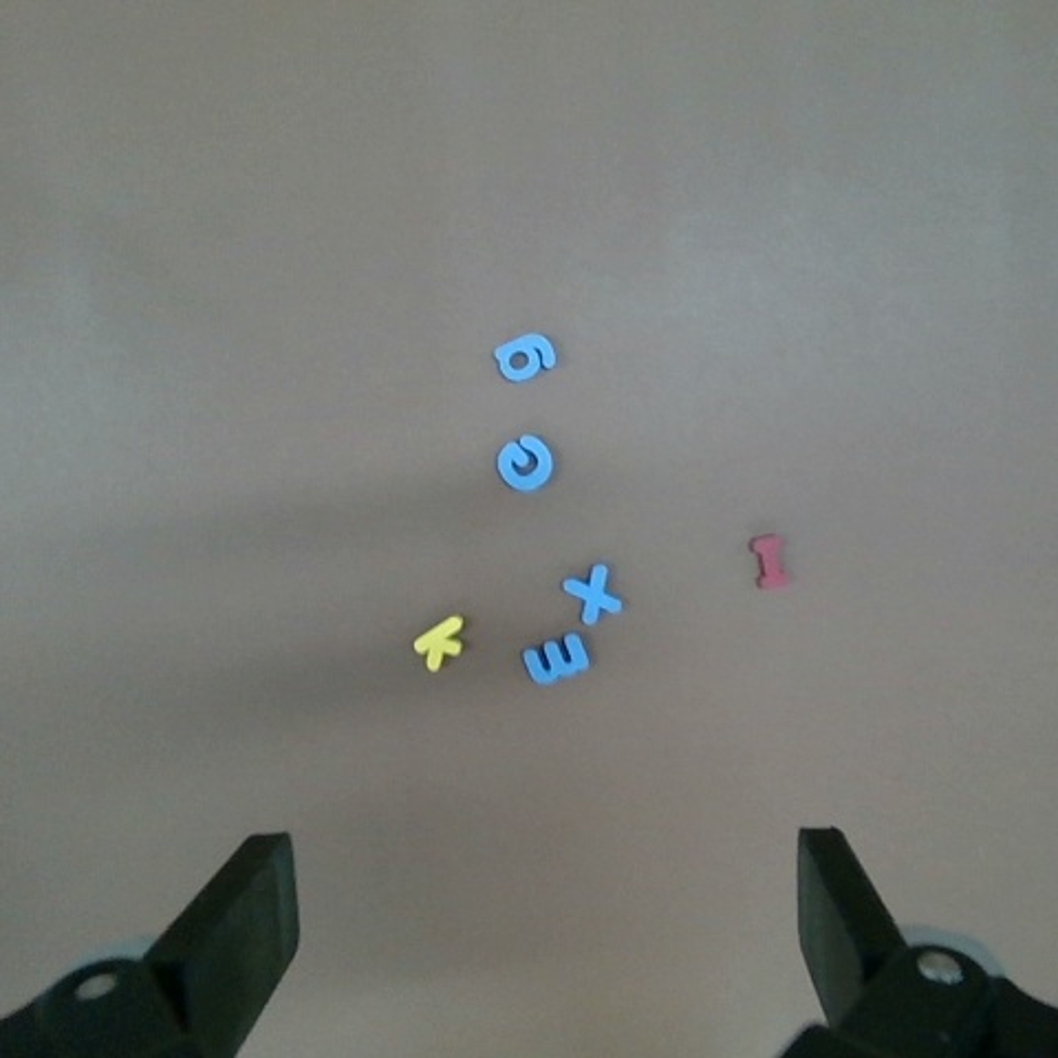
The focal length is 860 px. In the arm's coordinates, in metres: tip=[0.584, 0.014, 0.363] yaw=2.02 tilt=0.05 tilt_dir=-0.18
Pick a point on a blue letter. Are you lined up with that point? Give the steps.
Blue letter: at (567, 660)
Going straight down, the gripper lands at: (597, 538)
Error right in the picture ≈ -0.020 m
Error up in the picture ≈ -0.076 m
Picture right, in the arm's axes = (cos(yaw), sin(yaw)) = (cos(2.02), sin(2.02)) = (-0.434, 0.901)
Picture up, in the arm's axes = (-sin(yaw), cos(yaw)) = (-0.901, -0.434)
Move = error right * picture right + error up * picture up = -0.020 * (-0.434, 0.901) + (-0.076) * (-0.901, -0.434) = (0.077, 0.015) m
Goal = tip + move = (0.584, 0.014) + (0.077, 0.015) = (0.661, 0.029) m
Length of the move = sqrt(0.077^2 + 0.015^2) = 0.078 m
Lined up (within 0.02 m)? 0.078 >= 0.02, so no
